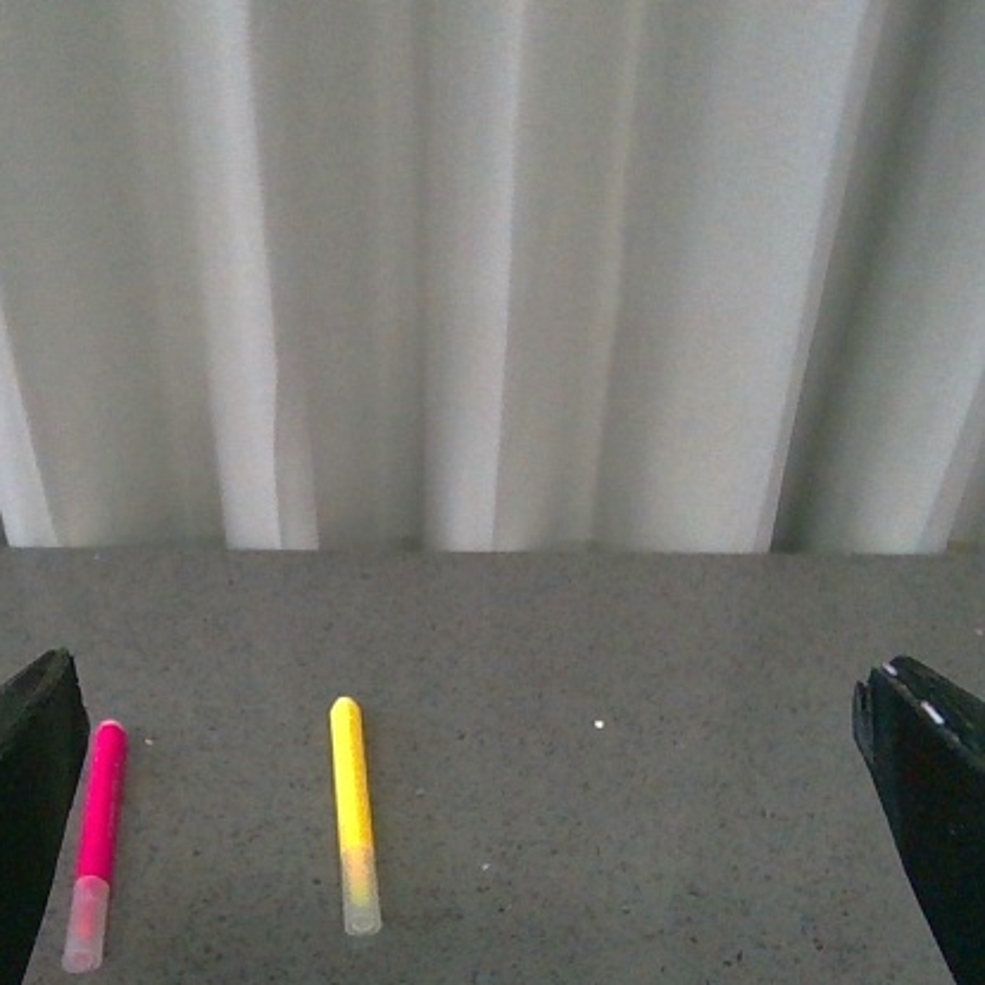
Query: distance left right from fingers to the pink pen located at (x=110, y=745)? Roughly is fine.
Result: left 145 mm
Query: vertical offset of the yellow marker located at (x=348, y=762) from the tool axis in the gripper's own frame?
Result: down 289 mm
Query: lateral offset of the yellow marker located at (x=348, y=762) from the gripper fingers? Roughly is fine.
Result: left 24 mm
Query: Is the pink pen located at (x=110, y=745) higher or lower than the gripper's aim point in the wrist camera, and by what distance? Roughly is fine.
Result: down 290 mm
